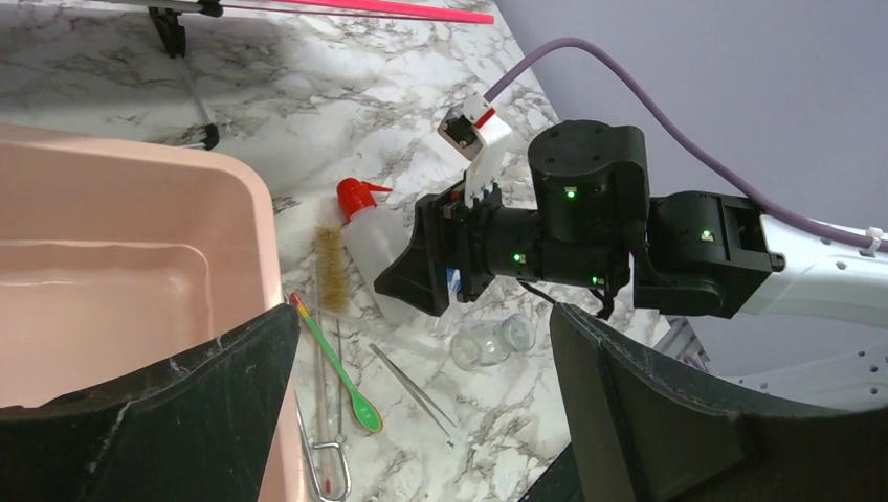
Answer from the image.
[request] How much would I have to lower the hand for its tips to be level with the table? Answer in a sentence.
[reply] The fingertips are 275 millimetres off the table.
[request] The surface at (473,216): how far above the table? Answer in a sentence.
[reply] Measured up from the table, the surface at (473,216) is at 161 millimetres.
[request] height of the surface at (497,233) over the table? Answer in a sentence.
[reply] Relative to the table, the height of the surface at (497,233) is 168 millimetres.
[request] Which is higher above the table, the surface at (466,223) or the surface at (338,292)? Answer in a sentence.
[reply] Of the surface at (466,223) and the surface at (338,292), the surface at (466,223) is higher.
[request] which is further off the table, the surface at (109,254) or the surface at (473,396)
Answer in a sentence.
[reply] The one that's higher is the surface at (109,254).
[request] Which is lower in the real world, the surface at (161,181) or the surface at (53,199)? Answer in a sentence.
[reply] Of the surface at (161,181) and the surface at (53,199), the surface at (53,199) is lower.
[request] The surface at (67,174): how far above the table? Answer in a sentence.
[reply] Measured up from the table, the surface at (67,174) is at 125 millimetres.
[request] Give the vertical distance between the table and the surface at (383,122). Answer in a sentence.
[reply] Measured up from the table, the surface at (383,122) is at 0 millimetres.
